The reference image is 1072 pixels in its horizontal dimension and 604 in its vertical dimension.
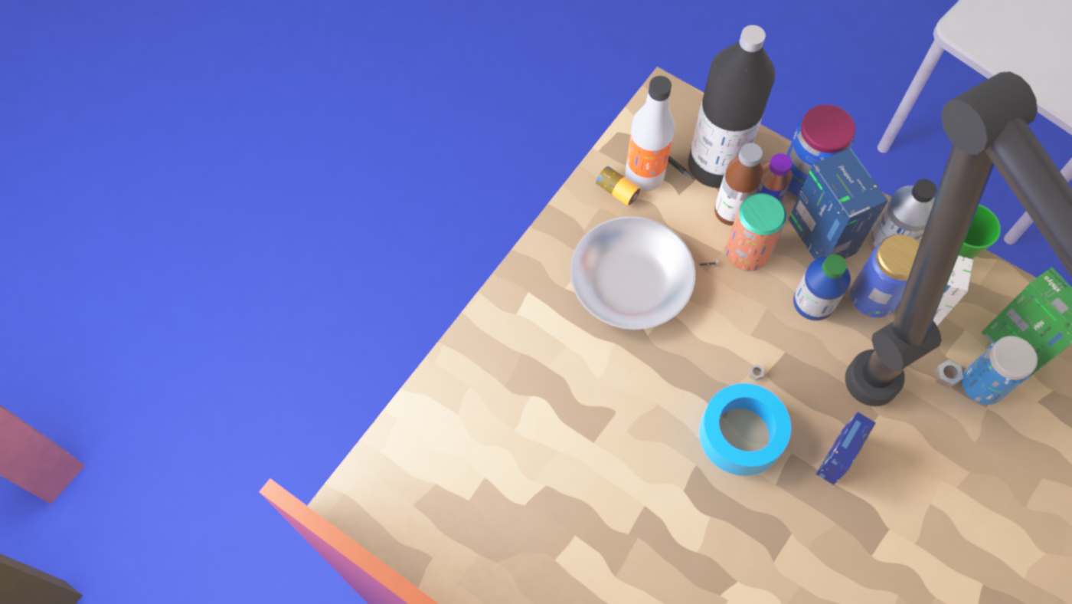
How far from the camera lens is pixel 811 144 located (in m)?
1.495

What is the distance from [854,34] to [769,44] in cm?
23.2

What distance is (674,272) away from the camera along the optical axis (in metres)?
1.548

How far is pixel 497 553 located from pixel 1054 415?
0.794m

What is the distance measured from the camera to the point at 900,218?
1.472 m

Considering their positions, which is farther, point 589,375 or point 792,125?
point 792,125

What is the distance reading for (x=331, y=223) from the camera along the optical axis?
8.573 feet

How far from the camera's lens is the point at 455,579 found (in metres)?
1.380

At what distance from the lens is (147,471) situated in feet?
7.732

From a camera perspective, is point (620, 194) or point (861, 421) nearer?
point (861, 421)

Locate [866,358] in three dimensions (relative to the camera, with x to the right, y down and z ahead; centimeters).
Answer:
(45.8, 7.8, 146.8)

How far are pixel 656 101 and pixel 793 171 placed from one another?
26.9cm

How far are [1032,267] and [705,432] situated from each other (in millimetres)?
1527

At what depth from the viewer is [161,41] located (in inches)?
111.87

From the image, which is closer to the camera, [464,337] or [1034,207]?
[1034,207]

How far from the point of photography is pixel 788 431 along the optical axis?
141.2 centimetres

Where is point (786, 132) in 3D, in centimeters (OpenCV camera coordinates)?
(64.4, -43.6, 271.9)
